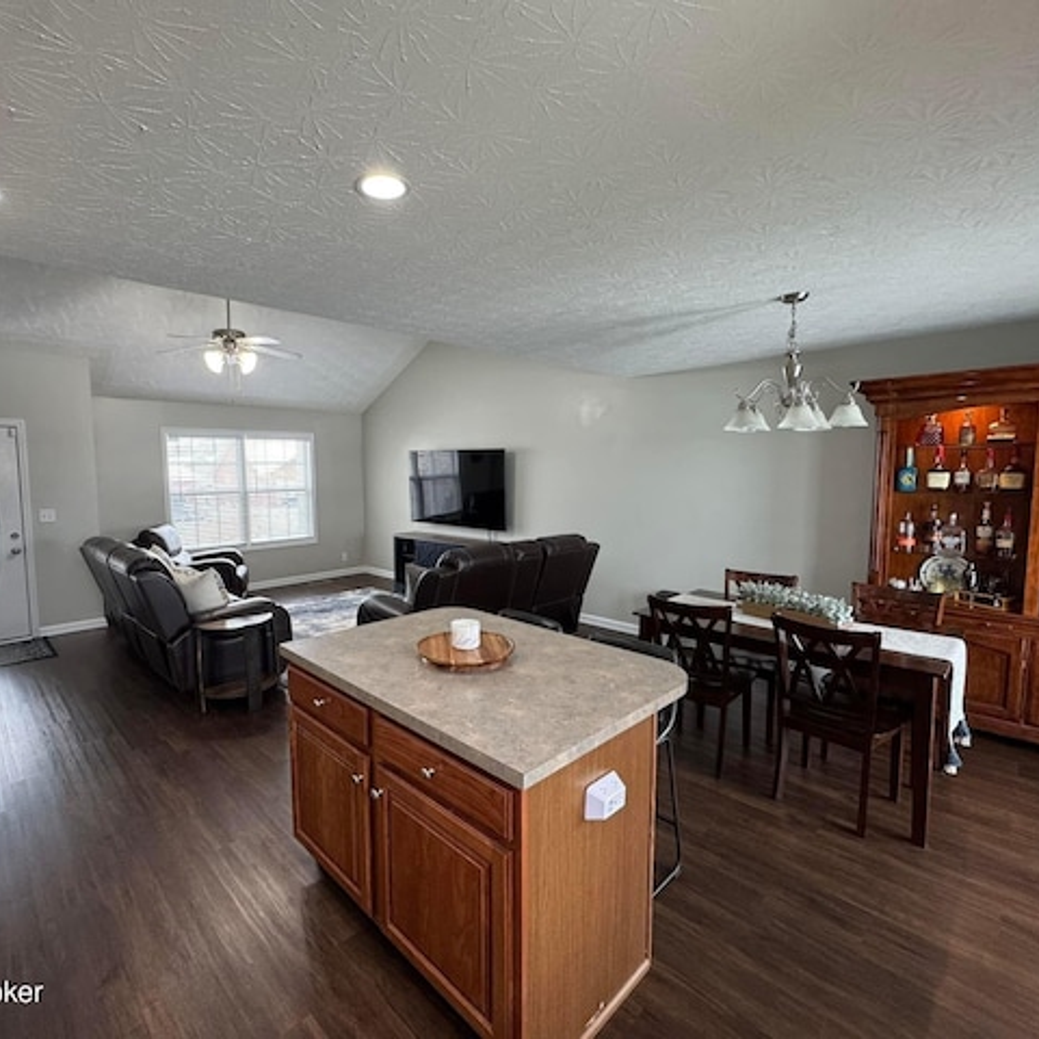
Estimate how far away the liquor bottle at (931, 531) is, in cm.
365.2
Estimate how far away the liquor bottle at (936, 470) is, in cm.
355.1
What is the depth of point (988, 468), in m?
3.419
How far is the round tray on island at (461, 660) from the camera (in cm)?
193.9
